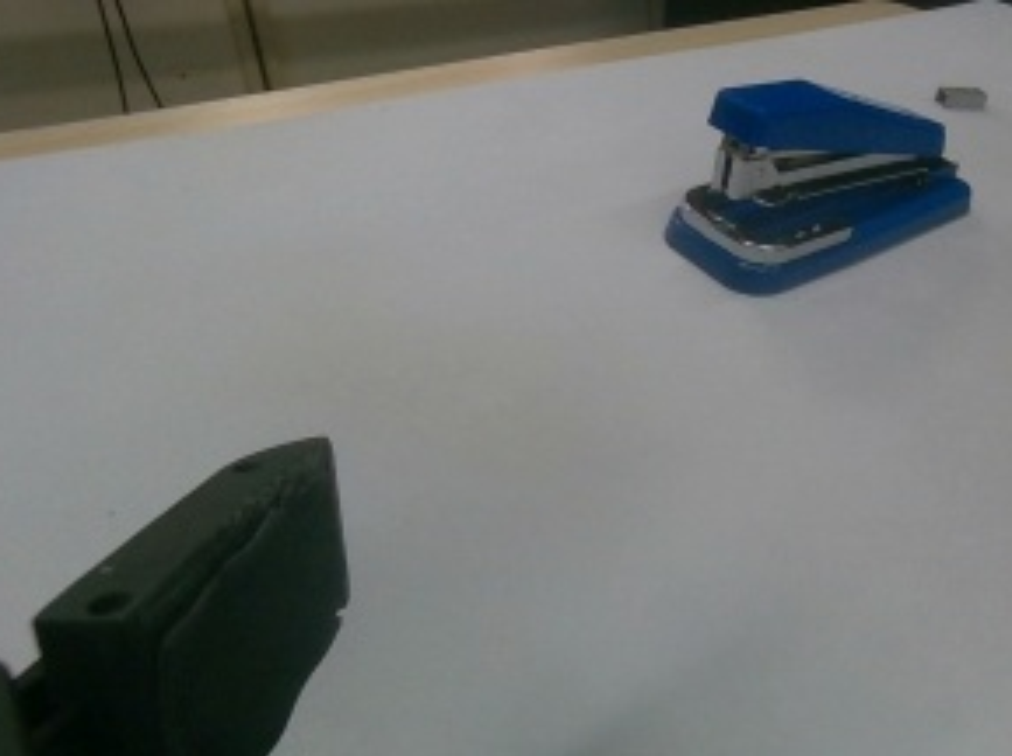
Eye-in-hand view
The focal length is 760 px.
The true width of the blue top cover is 0.8 inches.
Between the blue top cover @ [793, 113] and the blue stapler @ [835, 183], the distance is 1.7 inches.
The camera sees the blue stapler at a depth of 11.2 inches.
